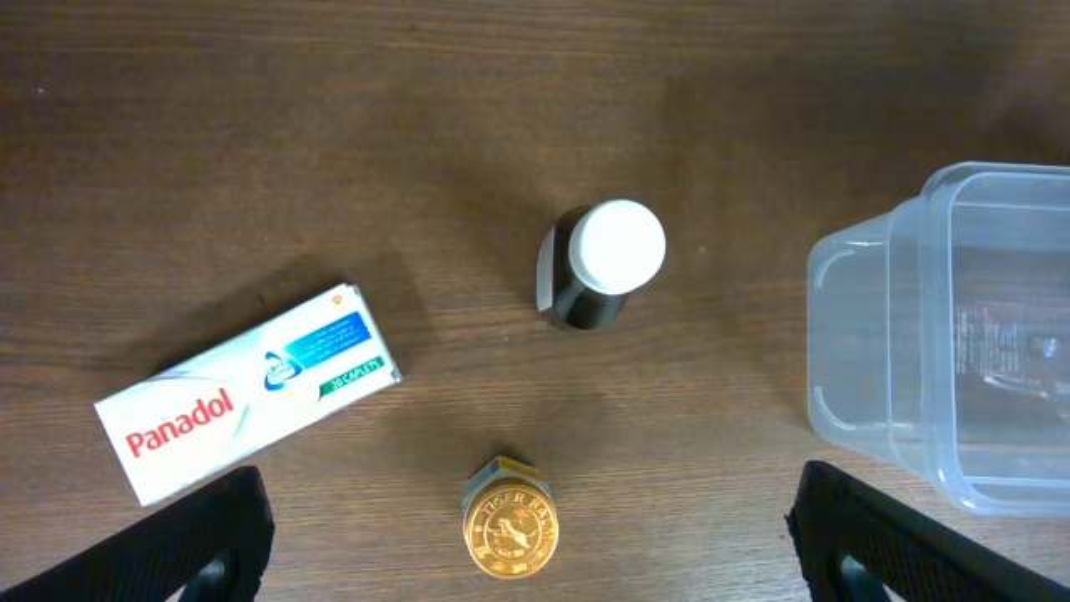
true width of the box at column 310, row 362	48 mm.
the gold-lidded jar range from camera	225 mm.
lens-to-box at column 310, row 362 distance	243 mm.
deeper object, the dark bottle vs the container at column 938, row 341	The container.
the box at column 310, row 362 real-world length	122 mm.
